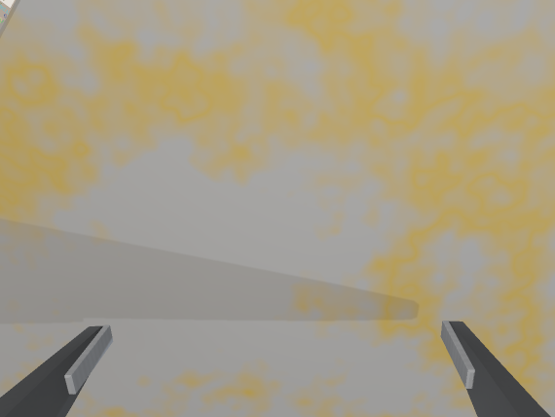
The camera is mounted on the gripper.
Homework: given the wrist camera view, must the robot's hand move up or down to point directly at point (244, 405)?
down
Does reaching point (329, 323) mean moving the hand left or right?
right
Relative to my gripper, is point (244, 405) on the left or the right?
left
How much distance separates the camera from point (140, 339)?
about 113 mm
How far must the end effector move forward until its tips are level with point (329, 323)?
about 6 mm
